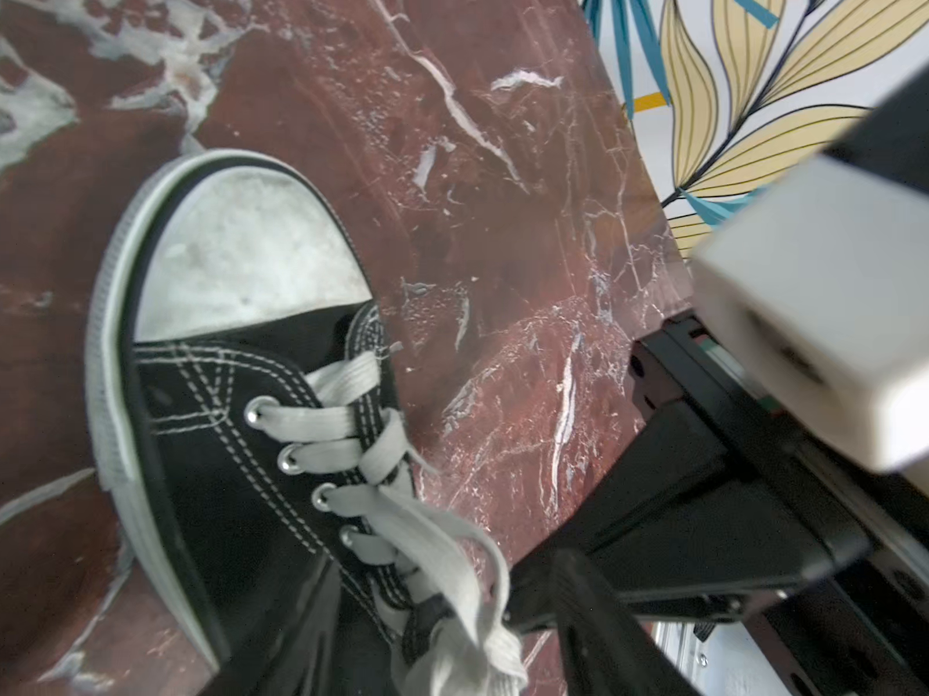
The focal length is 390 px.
In a coordinate system for this image where y increases upward, would the scuffed white toe cap seen at (254, 259) get a higher y value than the shoe?
[A] yes
[B] no
A
Was the camera aimed too far left to have the shoe centred?
[A] no
[B] yes
A
